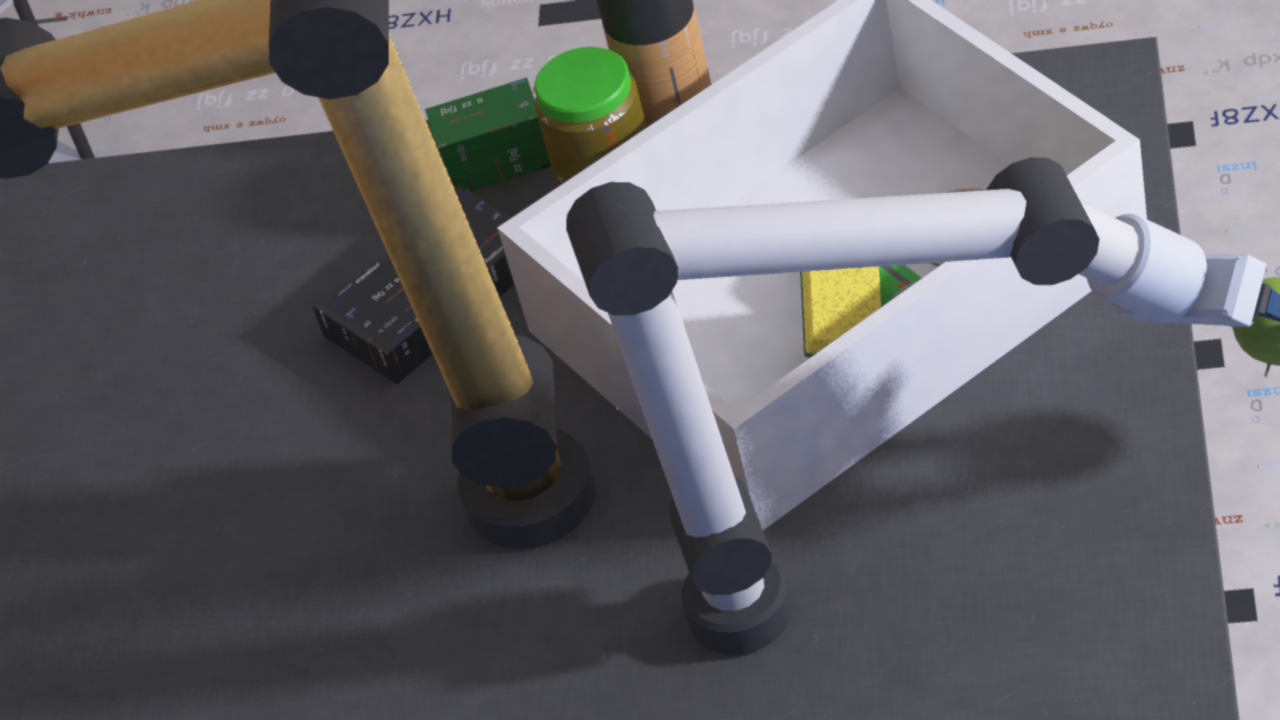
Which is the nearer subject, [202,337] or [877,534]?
[877,534]

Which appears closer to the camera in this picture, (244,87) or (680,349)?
(680,349)

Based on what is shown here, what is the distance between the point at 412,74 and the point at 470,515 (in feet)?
5.742

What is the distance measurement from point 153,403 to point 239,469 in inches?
4.55

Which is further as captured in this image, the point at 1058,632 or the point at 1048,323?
the point at 1048,323

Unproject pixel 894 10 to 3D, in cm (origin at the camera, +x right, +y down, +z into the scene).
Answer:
(20.9, -28.7, 255.7)

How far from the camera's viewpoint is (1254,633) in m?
3.208

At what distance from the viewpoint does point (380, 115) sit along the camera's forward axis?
2.065 m

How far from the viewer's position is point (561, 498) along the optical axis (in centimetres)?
234.8

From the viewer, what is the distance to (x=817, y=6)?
3984mm

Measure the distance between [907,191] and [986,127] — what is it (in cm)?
8.3

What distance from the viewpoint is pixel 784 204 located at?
2.028 meters

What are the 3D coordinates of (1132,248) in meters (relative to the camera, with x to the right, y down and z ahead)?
(0.333, -0.075, 2.105)

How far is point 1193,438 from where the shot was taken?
2322 millimetres

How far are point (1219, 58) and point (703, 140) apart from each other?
1.445 metres

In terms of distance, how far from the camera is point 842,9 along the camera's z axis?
2534mm

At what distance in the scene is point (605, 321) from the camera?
2.349m
